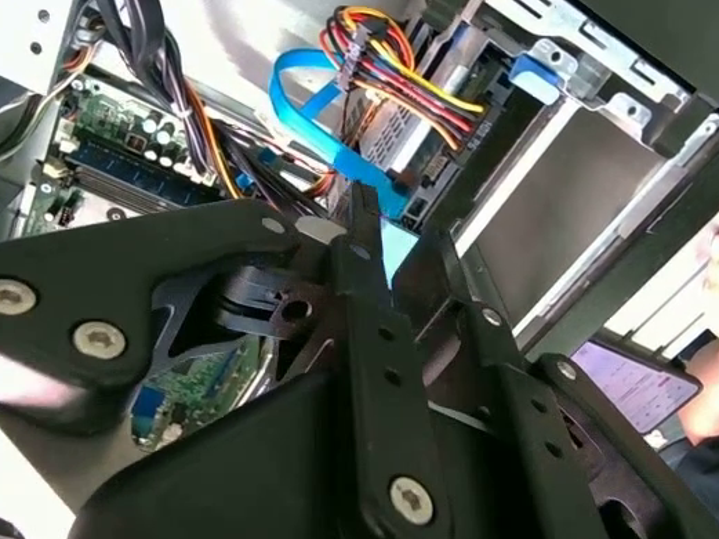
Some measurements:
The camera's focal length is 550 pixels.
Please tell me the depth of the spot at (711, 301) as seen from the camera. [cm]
About 42.6 centimeters

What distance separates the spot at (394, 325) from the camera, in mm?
About 98 millimeters

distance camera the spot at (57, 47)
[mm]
About 159 millimeters

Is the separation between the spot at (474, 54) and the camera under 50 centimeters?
Yep

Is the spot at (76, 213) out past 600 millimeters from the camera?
Nope

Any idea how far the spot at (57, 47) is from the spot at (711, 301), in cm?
About 46.1 centimeters

